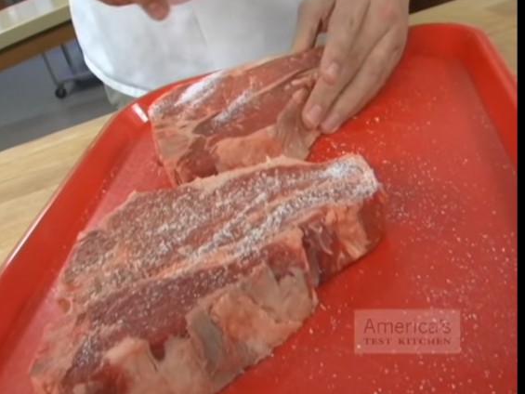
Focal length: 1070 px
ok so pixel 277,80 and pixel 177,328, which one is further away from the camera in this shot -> pixel 277,80
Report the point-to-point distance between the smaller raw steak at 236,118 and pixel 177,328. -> ~24.2 cm
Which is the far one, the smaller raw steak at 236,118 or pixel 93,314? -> the smaller raw steak at 236,118
